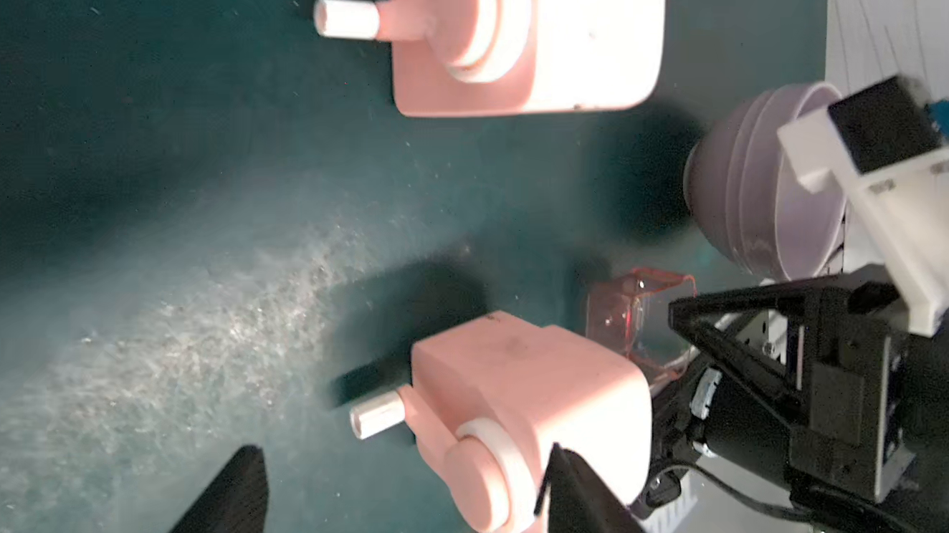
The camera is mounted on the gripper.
<question>Where do I need to move, side to side and up and down, to be pointing at the back pink sharpener seen at 521,13, in cm? Return JSON. Count right and up as positive.</question>
<answer>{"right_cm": 3.0, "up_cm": 7.4}</answer>
<question>Forward distance along the approach axis, fingertips to the back pink sharpener seen at 521,13, in cm? Return JSON.</question>
<answer>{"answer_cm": 7.0}</answer>
